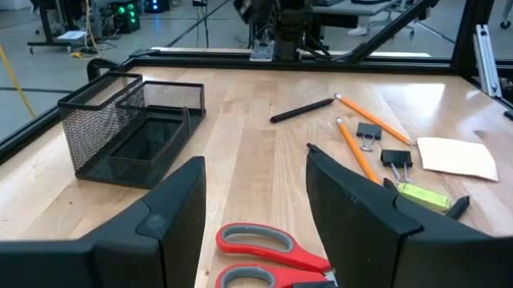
From the camera's view, which way would the green eraser have to be slid to move it away from the gripper, right or left?
Right.
Scanning the gripper left-to-right across the camera view, does it line up with the green eraser after or before crossing where it is now?
After.
If this photo were mirrored left to right, would the binder clip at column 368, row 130 end up on the left half?
Yes.
After flipping this image so top swaps with bottom, is the binder clip on the left or right?
Right.
